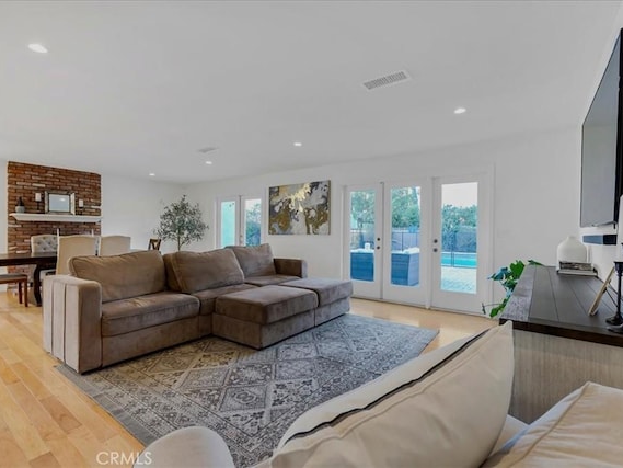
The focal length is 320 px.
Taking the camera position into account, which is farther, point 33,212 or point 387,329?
point 33,212

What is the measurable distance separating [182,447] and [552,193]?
4.39 m

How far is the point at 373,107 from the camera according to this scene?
3108 millimetres

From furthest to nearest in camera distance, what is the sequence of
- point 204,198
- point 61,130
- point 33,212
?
1. point 204,198
2. point 33,212
3. point 61,130

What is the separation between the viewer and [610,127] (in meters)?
1.53

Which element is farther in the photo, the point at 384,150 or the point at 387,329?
the point at 384,150

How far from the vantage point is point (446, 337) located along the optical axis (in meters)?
3.38

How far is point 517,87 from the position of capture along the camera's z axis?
264 centimetres

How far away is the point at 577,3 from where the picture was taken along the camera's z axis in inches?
66.8

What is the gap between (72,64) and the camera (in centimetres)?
232

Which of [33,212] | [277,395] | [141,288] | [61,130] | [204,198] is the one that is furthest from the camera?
[204,198]

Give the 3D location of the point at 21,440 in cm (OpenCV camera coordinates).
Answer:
(-152, 108, 169)

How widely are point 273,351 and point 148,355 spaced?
42.5 inches

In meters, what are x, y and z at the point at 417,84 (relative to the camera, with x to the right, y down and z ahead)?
(0.87, -1.21, 2.62)

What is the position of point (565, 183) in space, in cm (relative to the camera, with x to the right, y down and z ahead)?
(289, -57, 364)

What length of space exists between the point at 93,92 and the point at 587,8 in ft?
11.6

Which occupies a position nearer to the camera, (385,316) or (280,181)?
(385,316)

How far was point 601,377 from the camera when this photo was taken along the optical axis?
0.96 meters

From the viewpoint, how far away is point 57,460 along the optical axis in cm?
155

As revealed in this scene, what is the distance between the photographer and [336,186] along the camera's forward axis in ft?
18.4

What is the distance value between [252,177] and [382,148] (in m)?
3.25

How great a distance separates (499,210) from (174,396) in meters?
4.03

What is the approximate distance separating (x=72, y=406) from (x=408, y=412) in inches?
93.4
